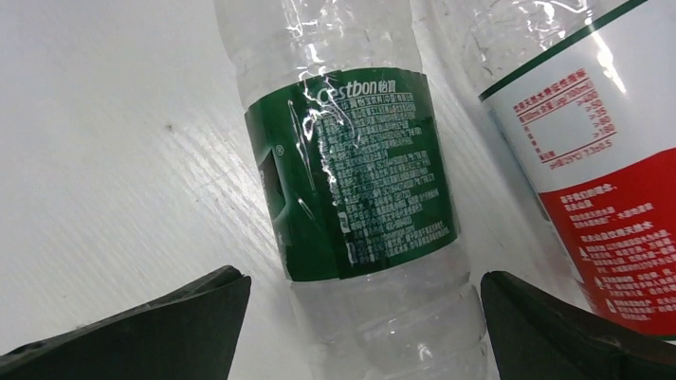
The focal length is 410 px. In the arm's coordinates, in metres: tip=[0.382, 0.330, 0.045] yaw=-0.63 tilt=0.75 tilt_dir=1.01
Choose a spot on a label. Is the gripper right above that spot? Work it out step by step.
Label: pixel (619, 113)
Going straight down, the gripper lands at: (368, 258)
Gap right in the picture ≈ 0.070 m
Gap up in the picture ≈ 0.052 m
Picture right, in the arm's axes = (cos(yaw), sin(yaw)) = (cos(-0.63), sin(-0.63)) = (0.808, -0.589)
Picture up, in the arm's axes = (-sin(yaw), cos(yaw)) = (0.589, 0.808)
Move = gap right * picture right + gap up * picture up = 0.070 * (0.808, -0.589) + 0.052 * (0.589, 0.808) = (0.087, 0.001) m
New position = tip + move = (0.382, 0.330) + (0.087, 0.001) = (0.469, 0.331) m
Distance to move = sqrt(0.087^2 + 0.001^2) = 0.087 m
Lined up (within 0.02 m)? 0.087 >= 0.02, so no
